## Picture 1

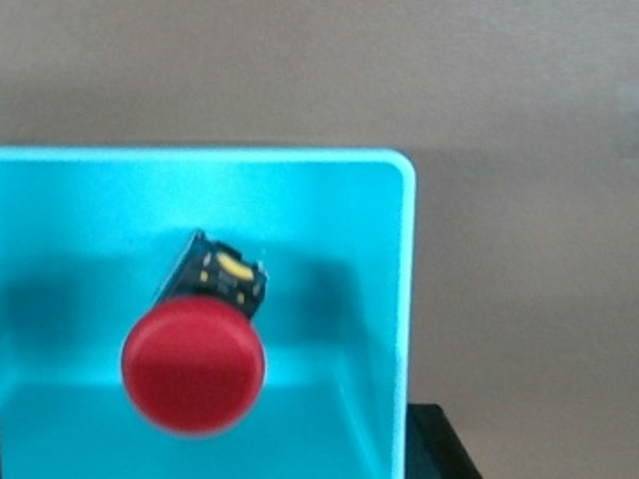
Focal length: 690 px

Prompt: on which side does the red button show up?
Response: left

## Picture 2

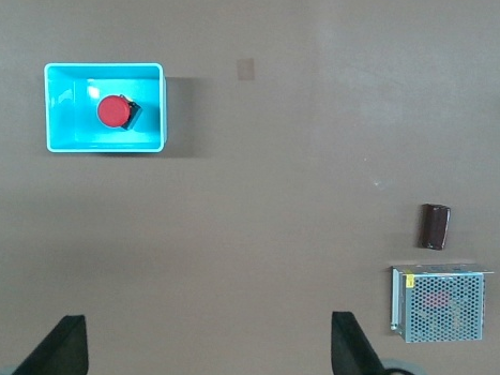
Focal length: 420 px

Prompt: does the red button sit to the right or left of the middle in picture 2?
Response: left

